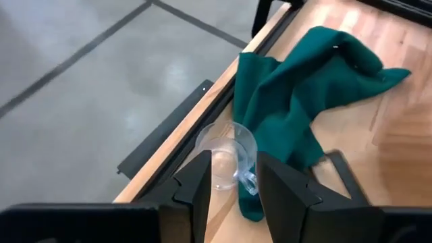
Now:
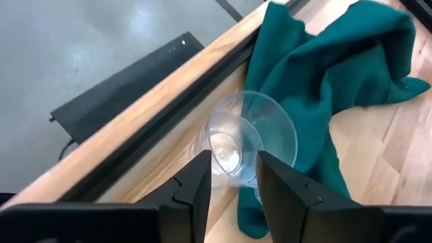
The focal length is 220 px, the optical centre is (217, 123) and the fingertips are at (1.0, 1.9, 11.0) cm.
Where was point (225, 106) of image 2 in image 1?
[221, 133]
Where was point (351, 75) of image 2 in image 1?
[314, 86]
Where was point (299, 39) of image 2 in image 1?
[270, 70]
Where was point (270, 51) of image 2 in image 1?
[247, 86]
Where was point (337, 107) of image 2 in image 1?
[313, 112]
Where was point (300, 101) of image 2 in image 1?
[277, 116]
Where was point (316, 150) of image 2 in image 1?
[288, 150]
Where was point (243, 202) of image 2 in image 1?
[241, 194]
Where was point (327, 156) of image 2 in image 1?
[308, 154]
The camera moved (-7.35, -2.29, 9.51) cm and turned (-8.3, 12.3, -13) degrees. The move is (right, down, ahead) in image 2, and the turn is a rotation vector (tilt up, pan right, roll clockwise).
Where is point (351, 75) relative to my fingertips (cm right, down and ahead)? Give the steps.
In image 1: (314, 86)
Lens distortion: small
With the camera's turn undone = (314, 86) rotated by (8.3, -12.3, 13) degrees = (273, 73)
Disparity in x = 273 - 351 = -78 px
Pixels from centre = 273 - 217 = 56 px
Depth = (focal length × move right - pixels from centre × move ahead) / disparity = (220 × (-7.35) - 56 × 9.51) / (-78) = (-1617 - 532.56) / (-78) = -2149.56 / (-78) = 27.6 cm
Right of the camera ≈ 17.1 cm
Down from the camera ≈ -6.1 cm
From the fingertips = (right, down, depth) - fingertips = (17.1, -6.1, 27.6) - (1.0, 1.9, 11.0) = (16.1, -8.0, 16.6) cm
Between the fingers? no
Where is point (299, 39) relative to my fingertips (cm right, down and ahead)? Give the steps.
In image 1: (270, 70)
Lens distortion: small
With the camera's turn undone = (270, 70) rotated by (8.3, -12.3, 13) degrees = (237, 46)
Disparity in x = 237 - 299 = -62 px
Pixels from centre = 237 - 217 = 20 px
Depth = (focal length × move right - pixels from centre × move ahead) / disparity = (220 × (-7.35) - 20 × 9.51) / (-62) = (-1617 - 190.2) / (-62) = -1807.2 / (-62) = 29.1 cm
Right of the camera ≈ 11.0 cm
Down from the camera ≈ -11.3 cm
From the fingertips = (right, down, depth) - fingertips = (11.0, -11.3, 29.1) - (1.0, 1.9, 11.0) = (10.0, -13.2, 18.1) cm
Between the fingers? no
